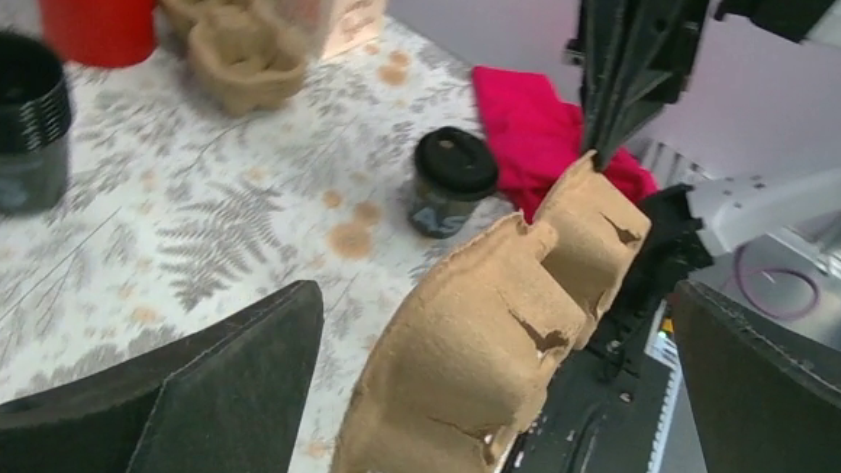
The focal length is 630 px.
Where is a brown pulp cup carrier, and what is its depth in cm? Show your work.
Pixel: (512, 298)
Opposite edges: (415, 288), (550, 378)
Apparent size = sqrt((550 - 415)^2 + (378 - 288)^2) = 162 px
Actual size ≈ 5.3 cm
Depth = focal length * actual size / apparent size = 630 * 5.3 / 162 = 20.6 cm
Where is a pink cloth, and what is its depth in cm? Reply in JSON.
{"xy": [534, 124], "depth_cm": 81.9}
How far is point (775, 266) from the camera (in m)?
0.86
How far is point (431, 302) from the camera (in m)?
0.19
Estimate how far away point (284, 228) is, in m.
0.61
